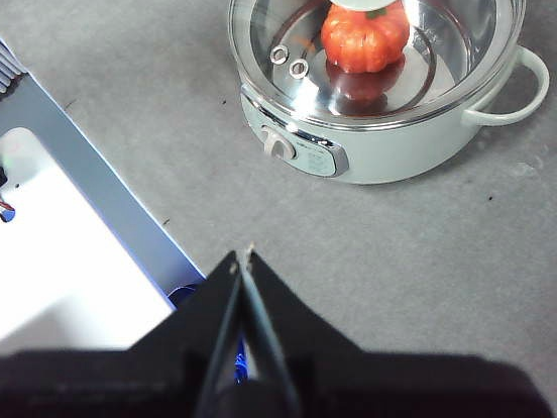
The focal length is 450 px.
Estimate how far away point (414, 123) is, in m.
0.342
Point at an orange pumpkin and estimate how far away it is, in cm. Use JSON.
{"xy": [362, 41], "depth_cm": 41.6}
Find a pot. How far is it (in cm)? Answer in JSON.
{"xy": [322, 119], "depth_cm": 35.6}
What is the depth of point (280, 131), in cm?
39.2
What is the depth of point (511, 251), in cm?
41.6
